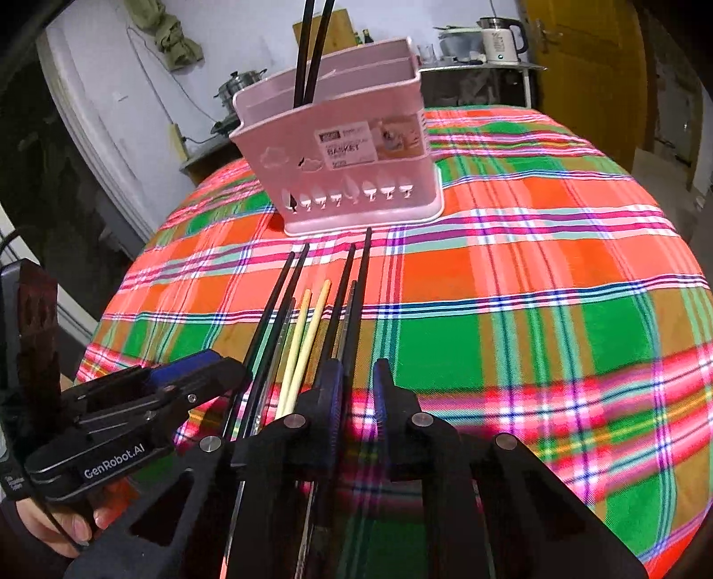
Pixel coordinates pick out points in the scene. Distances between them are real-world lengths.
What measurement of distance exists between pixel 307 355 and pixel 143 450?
105 millimetres

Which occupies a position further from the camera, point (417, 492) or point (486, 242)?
point (486, 242)

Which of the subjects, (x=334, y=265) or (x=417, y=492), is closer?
(x=417, y=492)

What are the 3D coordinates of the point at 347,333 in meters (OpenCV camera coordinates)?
(-0.004, 0.020, 0.158)

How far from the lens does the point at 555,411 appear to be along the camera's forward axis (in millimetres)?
94

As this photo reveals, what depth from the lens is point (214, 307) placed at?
215 millimetres

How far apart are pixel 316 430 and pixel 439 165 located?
0.26m

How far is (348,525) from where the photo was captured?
0.305 feet

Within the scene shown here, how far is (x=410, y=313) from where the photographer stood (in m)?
0.15

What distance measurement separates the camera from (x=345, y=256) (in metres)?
0.20

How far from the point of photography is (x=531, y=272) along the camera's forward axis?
14.1 centimetres

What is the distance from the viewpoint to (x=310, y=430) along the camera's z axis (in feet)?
0.24

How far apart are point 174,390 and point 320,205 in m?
0.17

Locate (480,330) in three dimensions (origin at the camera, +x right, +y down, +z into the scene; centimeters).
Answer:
(6.6, 1.7, 13.4)

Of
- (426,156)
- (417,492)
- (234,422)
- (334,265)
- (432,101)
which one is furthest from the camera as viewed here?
(432,101)

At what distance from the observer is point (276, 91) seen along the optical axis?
201 millimetres

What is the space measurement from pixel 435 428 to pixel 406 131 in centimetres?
16.3

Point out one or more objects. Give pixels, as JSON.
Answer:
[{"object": "kettle", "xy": [497, 40]}]
